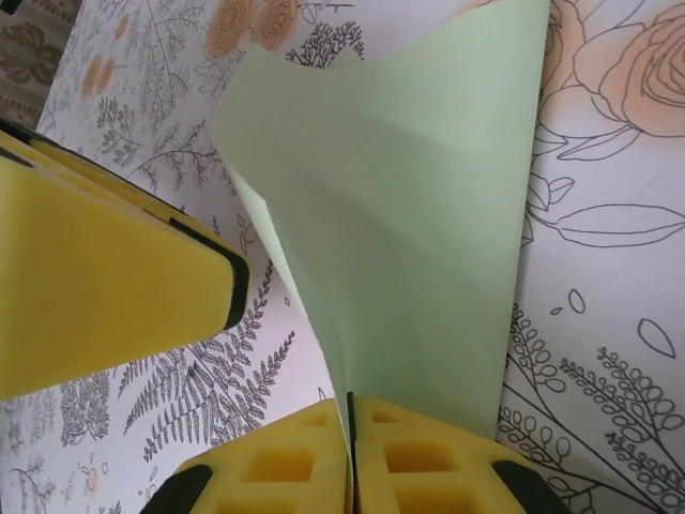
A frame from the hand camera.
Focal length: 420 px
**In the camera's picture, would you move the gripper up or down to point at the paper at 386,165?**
Up

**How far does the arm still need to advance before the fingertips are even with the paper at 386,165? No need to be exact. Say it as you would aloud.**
Thirty-six millimetres

